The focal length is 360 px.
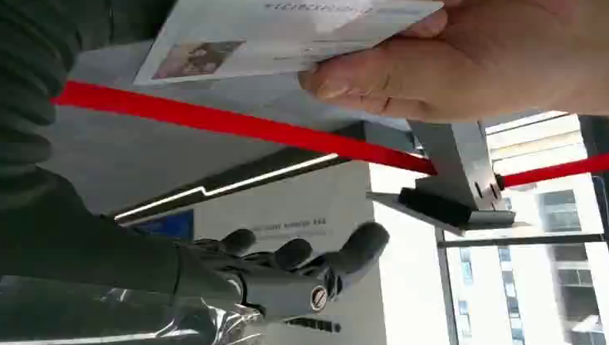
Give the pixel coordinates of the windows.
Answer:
(556, 245)

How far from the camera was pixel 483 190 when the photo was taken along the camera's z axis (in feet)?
3.45

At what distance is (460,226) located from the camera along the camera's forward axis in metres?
0.89

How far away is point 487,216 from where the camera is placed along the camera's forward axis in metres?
0.99

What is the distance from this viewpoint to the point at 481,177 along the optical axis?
1089 millimetres

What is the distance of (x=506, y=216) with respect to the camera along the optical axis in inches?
42.47

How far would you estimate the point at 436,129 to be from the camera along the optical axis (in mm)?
1095
